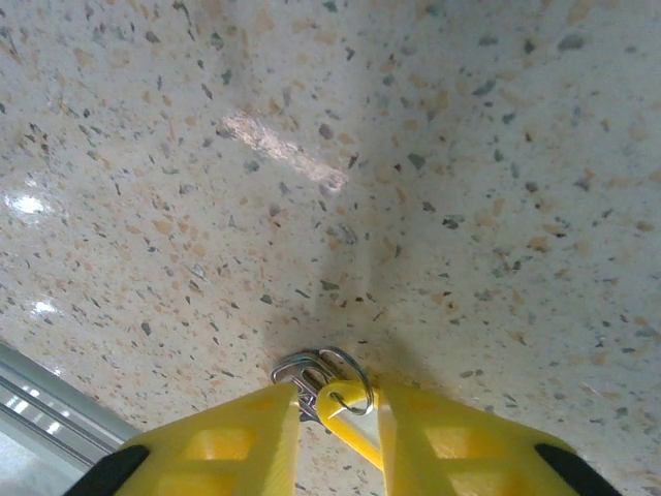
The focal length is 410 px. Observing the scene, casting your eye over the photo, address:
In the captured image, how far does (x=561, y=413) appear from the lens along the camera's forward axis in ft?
0.271

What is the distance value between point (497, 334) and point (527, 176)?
3.2 cm

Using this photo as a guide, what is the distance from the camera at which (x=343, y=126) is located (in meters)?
0.069

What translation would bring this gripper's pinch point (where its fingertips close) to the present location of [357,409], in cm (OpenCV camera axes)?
(0.5, 0.4, 0.6)

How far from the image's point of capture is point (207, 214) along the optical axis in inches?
3.52

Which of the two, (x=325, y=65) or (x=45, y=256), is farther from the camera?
(x=45, y=256)

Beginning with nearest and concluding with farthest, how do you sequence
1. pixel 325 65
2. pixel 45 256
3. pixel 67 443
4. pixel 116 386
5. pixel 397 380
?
pixel 325 65 → pixel 397 380 → pixel 45 256 → pixel 116 386 → pixel 67 443

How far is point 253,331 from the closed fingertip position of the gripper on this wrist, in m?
0.028

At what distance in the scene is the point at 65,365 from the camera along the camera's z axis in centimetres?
15.3

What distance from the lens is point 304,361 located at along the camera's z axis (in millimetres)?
101

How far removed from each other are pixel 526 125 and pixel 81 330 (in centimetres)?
14.4

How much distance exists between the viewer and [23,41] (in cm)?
8.4

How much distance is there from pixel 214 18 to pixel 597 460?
0.376 ft

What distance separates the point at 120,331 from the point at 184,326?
0.029 m

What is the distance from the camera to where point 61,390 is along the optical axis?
0.545ft

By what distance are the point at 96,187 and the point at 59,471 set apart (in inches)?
8.03

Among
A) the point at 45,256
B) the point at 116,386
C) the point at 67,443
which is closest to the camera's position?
the point at 45,256

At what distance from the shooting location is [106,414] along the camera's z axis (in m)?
0.162

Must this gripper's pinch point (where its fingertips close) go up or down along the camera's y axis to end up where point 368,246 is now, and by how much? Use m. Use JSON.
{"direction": "up", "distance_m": 0.036}

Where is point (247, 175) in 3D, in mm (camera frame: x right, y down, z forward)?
(-17, -15, 81)

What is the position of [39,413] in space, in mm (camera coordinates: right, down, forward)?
(-138, 76, 189)

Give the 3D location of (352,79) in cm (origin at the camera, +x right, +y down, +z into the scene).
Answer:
(0.3, -2.8, 6.4)

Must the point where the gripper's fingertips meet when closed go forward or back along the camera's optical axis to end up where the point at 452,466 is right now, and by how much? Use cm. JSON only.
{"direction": "back", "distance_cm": 3.4}

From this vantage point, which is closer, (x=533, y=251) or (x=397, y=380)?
(x=533, y=251)

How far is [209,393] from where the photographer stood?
0.415 ft

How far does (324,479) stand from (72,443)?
14.0cm

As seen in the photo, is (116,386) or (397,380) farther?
(116,386)
